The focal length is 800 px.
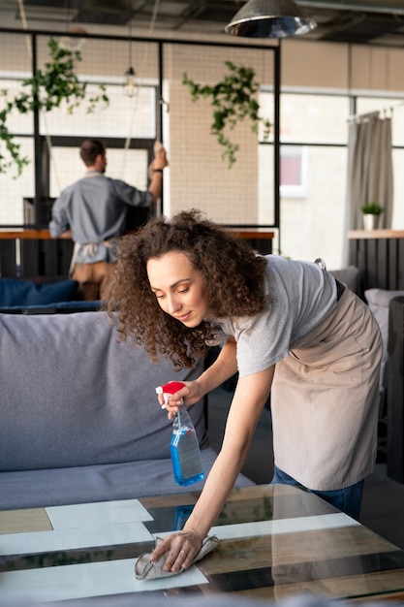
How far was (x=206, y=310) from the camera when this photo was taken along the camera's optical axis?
5.59 feet

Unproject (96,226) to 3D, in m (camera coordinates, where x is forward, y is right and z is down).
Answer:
(5.54, -0.73, -0.54)

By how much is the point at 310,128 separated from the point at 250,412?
462 inches

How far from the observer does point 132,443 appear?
2.73 meters

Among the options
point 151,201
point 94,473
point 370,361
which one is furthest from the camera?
point 151,201

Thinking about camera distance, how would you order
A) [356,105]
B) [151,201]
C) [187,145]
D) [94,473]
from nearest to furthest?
[94,473] → [151,201] → [187,145] → [356,105]

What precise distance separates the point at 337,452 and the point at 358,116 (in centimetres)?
937

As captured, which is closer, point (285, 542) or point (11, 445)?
point (285, 542)

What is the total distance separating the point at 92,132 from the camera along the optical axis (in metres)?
10.0

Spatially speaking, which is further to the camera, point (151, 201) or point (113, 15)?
point (113, 15)

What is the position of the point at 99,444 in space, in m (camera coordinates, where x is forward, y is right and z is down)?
(2.71, -0.35, 0.48)

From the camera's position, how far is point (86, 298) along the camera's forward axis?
5.57 meters

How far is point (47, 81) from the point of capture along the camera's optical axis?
618 cm

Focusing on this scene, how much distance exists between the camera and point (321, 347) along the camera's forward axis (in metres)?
2.00

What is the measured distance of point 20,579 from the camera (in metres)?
1.50

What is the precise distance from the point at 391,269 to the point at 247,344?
4.87 meters

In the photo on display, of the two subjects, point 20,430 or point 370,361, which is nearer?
point 370,361

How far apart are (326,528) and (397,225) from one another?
10525mm

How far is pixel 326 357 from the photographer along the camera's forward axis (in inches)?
79.4

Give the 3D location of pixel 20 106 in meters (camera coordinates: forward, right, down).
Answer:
(6.09, -1.38, -1.51)

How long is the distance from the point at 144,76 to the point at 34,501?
26.8 feet

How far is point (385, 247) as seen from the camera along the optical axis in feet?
21.1

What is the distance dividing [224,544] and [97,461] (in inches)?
44.2
